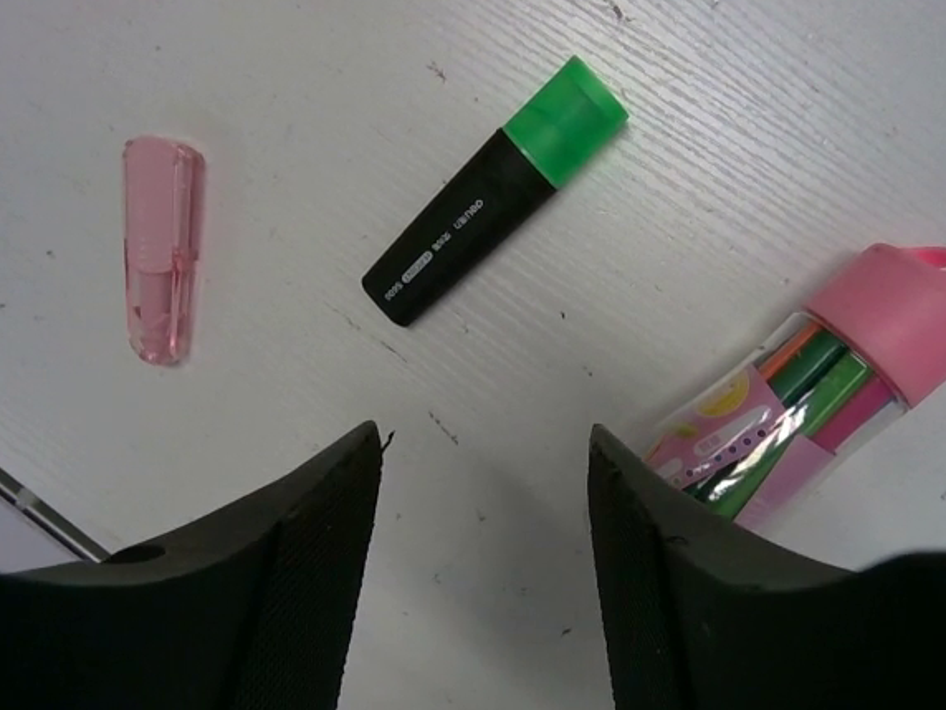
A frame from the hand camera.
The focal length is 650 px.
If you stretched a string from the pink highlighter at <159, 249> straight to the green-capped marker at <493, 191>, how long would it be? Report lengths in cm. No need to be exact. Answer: around 13 centimetres
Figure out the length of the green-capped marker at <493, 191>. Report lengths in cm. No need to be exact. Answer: around 10 centimetres
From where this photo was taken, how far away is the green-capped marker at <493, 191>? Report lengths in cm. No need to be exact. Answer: around 21 centimetres
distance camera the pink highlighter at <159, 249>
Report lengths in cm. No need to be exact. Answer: around 24 centimetres
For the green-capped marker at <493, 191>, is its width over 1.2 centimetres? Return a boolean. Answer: true
